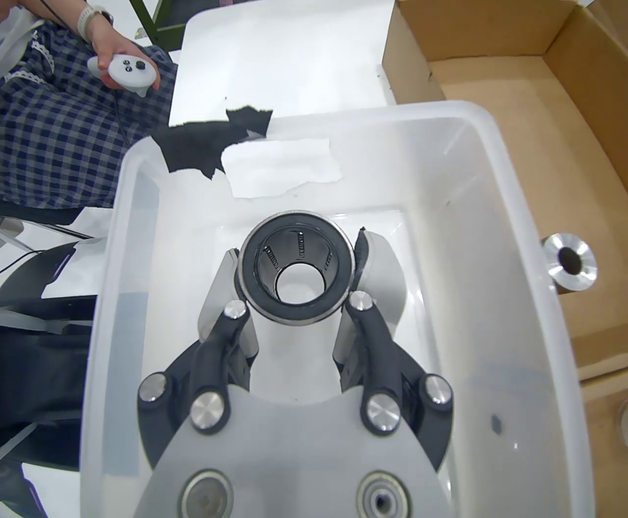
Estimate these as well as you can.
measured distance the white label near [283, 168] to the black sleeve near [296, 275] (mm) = 88
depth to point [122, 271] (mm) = 113
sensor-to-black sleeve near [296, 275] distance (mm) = 197
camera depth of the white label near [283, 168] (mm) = 148
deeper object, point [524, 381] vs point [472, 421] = point [472, 421]
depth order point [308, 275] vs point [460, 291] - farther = point [308, 275]
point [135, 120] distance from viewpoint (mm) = 420
